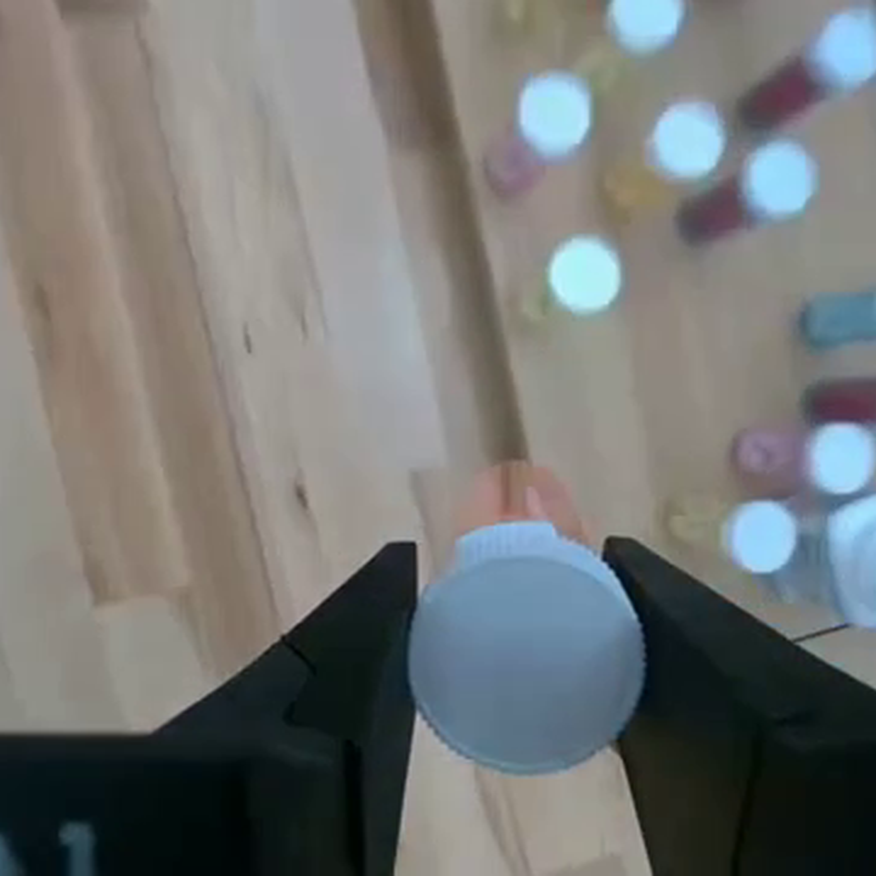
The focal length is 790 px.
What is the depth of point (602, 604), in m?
0.08
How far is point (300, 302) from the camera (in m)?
0.37
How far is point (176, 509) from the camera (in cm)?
36.5
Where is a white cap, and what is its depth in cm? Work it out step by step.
Location: (526, 633)
Opposite edges: (430, 588), (626, 719)
Size in pixels = √((626 − 430)² + (719 − 588)²) = 236 px
Actual size ≈ 2.4 cm
Distance = focal length × actual size ÷ size in pixels = 790 × 2.4 ÷ 236 = 8.0 cm
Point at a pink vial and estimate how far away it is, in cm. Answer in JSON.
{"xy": [765, 195], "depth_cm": 29.0}
